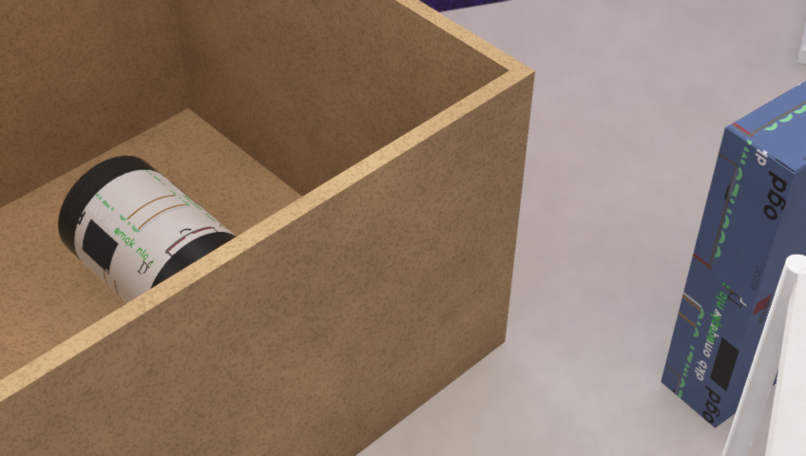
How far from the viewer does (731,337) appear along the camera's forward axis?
559 mm

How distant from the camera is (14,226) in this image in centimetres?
68.4

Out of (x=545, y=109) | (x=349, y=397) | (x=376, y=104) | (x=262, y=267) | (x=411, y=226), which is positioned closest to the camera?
(x=262, y=267)

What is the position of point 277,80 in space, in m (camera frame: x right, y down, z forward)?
(-0.066, -0.077, 0.662)

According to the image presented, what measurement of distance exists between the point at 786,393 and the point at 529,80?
21.1cm

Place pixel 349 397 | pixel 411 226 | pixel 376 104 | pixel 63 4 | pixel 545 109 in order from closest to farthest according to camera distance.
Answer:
pixel 411 226 → pixel 349 397 → pixel 376 104 → pixel 63 4 → pixel 545 109

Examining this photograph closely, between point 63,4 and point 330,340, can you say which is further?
point 63,4

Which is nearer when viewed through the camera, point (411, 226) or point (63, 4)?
point (411, 226)

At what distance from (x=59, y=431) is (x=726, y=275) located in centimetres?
28.5

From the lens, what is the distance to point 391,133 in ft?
1.986

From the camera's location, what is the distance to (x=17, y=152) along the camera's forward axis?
0.682m

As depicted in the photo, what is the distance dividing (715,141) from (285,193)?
0.256 metres

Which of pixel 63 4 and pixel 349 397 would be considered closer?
pixel 349 397

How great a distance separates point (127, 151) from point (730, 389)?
36.2cm

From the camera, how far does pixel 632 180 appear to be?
28.45 inches

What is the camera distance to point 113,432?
0.442 m

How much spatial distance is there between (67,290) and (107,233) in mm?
60

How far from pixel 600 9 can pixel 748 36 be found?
98 millimetres

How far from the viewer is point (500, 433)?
0.595 m

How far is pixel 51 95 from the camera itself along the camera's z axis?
0.677 meters

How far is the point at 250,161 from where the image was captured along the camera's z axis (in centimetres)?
72.5

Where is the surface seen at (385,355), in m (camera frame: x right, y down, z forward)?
(-0.008, 0.056, 0.554)

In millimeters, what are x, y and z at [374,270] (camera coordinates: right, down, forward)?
(-11, 17, 509)
